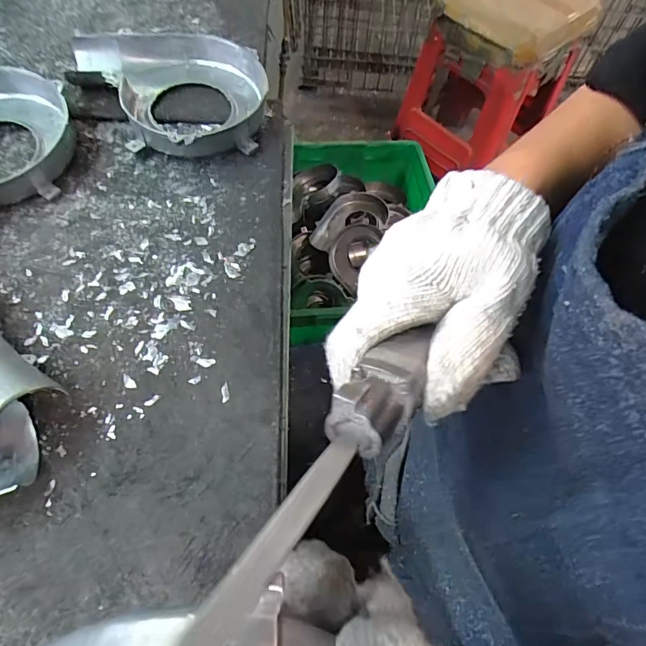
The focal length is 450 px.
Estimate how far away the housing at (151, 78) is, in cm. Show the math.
Endpoints: (77, 72), (265, 72)
Physical size ≈ 19.4 cm
Size in pixels = 265 - 77 = 188 px
Distance from the camera = focal length * physical size / size in pixels = 450 * 19.4 / 188 = 46.4 cm
